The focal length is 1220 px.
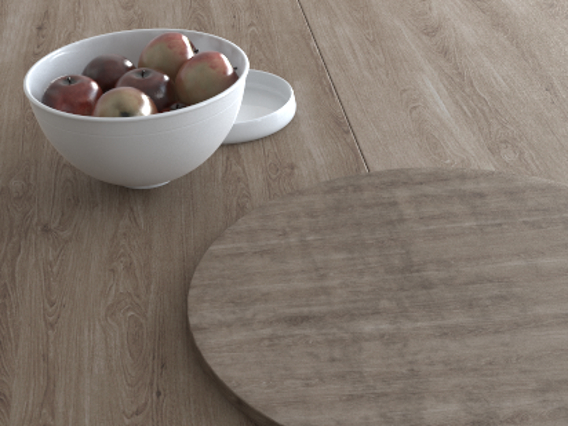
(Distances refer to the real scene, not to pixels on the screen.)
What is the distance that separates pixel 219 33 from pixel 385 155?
564 millimetres

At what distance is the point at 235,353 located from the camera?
1350 mm

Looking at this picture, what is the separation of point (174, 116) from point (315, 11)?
0.80 m

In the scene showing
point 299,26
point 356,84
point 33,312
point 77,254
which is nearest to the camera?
point 33,312

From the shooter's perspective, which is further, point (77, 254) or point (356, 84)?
point (356, 84)

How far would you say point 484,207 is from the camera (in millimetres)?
1602

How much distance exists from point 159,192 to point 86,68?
0.68 feet

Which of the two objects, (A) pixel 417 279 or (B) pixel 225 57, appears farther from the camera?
(B) pixel 225 57

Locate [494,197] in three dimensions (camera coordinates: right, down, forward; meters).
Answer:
(0.27, -0.02, 1.62)

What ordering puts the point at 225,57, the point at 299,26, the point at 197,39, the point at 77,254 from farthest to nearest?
the point at 299,26 > the point at 197,39 > the point at 225,57 > the point at 77,254

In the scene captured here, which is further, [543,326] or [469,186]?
[469,186]

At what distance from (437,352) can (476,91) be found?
70 centimetres

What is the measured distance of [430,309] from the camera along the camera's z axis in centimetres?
141

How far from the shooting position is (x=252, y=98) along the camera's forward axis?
1.96m

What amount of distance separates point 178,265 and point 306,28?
80 cm

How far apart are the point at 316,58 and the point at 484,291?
760mm

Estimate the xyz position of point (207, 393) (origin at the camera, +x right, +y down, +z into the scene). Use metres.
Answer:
(-0.08, 0.19, 1.32)

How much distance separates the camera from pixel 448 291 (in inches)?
56.8

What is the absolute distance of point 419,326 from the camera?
1385 millimetres

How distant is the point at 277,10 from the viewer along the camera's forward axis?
2.30 m

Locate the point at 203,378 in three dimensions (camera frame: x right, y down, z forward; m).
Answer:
(-0.09, 0.18, 1.35)

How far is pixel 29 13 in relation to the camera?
2.36 m

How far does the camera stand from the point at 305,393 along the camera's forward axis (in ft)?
4.23
